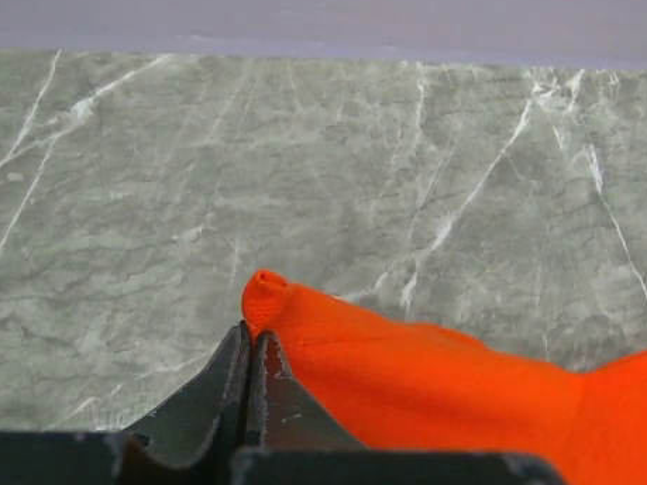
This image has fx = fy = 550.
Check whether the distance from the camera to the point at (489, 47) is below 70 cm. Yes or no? Yes.
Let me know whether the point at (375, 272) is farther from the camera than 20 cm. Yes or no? Yes.
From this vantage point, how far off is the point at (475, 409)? About 27.1 cm.
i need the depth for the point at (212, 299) About 28.8 cm.
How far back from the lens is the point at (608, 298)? About 31.8 cm.
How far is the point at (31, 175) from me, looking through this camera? About 30.1 cm.
